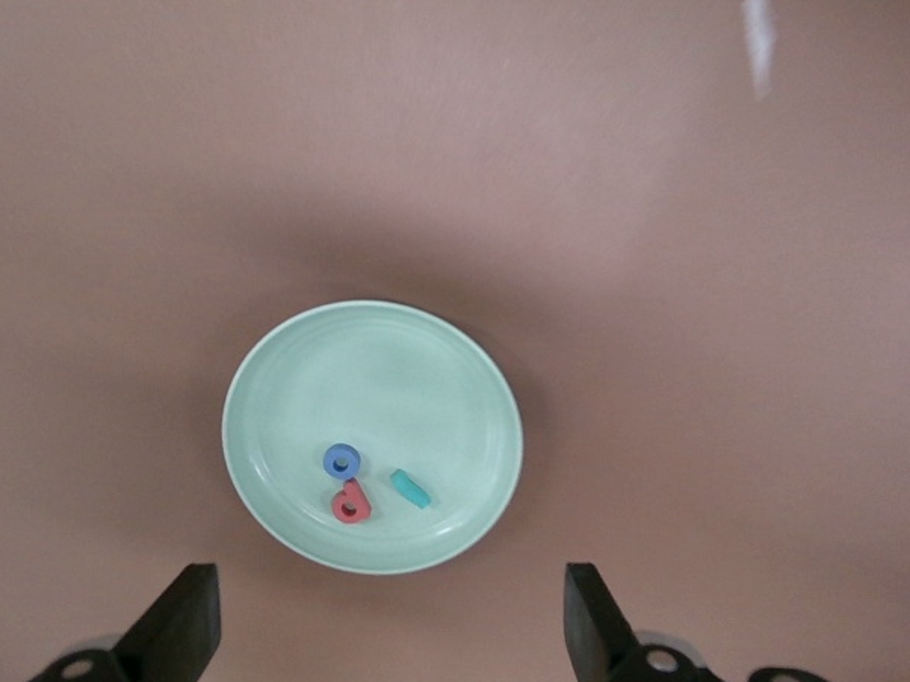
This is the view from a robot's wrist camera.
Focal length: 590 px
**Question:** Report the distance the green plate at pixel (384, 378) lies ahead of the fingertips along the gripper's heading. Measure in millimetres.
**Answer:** About 232 millimetres, forward only.

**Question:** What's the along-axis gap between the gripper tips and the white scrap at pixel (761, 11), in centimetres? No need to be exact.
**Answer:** Approx. 18 centimetres.

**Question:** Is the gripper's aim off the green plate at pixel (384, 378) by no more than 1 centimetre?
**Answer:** no

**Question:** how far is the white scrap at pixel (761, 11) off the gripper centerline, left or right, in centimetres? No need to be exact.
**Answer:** 19 centimetres right to line up with the white scrap at pixel (761, 11).

